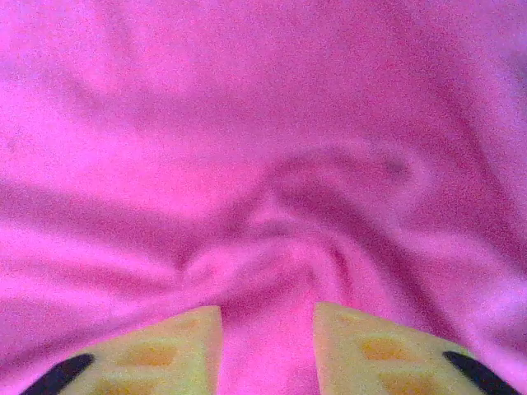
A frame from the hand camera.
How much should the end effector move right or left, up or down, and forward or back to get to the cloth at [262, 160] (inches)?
The move is 0.1 in left, 1.2 in up and 2.1 in forward.

